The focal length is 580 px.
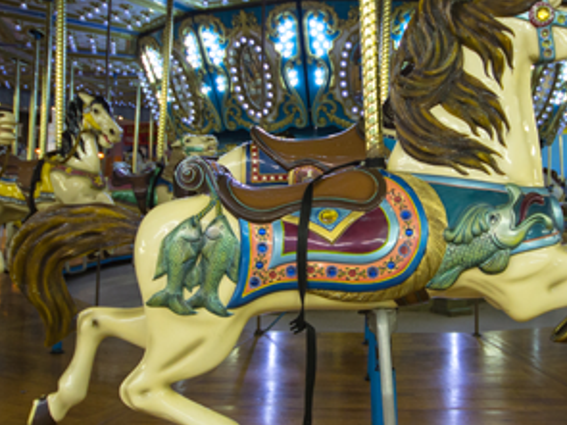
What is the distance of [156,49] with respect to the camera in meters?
10.1

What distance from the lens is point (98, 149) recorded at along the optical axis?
534cm

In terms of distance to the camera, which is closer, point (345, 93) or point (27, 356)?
point (27, 356)

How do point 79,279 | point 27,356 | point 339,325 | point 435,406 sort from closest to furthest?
point 435,406
point 27,356
point 339,325
point 79,279

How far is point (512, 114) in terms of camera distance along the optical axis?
5.67 ft

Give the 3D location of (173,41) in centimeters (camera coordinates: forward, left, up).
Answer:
(950, 175, 279)

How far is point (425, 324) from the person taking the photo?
5124 mm

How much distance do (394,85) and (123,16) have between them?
8.74 meters

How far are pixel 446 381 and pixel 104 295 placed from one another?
4.68 metres

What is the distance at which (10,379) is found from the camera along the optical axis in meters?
3.55

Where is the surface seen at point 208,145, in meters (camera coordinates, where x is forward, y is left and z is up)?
(6.05, 0.76, 0.70)

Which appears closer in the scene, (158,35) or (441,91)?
(441,91)

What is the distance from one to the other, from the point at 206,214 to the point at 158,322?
13.4 inches

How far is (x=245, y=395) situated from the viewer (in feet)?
10.5

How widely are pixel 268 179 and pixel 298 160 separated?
250mm

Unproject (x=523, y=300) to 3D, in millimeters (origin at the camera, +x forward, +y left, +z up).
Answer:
(1599, -690, -252)

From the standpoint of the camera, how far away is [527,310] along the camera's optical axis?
5.28 ft

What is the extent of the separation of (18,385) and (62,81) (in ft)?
10.8

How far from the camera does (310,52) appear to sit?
29.1 ft

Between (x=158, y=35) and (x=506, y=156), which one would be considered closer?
(x=506, y=156)

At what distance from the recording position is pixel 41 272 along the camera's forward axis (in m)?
1.94

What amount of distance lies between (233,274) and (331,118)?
7840mm

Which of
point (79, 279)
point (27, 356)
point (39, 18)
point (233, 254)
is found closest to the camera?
point (233, 254)
